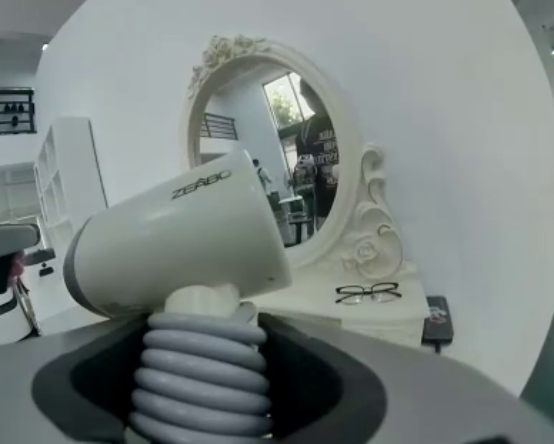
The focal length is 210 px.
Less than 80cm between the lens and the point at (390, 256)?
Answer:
yes
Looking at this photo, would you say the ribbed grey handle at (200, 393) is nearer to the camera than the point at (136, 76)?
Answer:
yes
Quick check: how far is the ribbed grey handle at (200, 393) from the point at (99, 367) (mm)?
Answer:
38mm
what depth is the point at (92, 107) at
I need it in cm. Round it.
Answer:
89cm
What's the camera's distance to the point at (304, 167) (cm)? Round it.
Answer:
57cm
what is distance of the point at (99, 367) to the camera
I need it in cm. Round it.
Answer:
5cm
